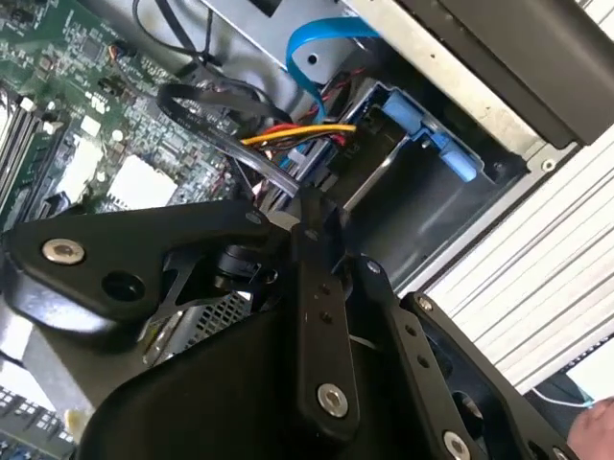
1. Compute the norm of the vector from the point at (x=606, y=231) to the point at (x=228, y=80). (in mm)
349
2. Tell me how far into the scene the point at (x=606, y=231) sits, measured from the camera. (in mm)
336
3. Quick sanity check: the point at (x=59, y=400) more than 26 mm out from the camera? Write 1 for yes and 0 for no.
1
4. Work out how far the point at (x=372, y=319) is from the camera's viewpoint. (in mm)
99
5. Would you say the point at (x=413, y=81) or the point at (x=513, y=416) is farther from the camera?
point at (x=413, y=81)
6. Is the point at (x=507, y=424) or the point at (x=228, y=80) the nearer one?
point at (x=507, y=424)
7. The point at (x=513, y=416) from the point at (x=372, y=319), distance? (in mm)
37
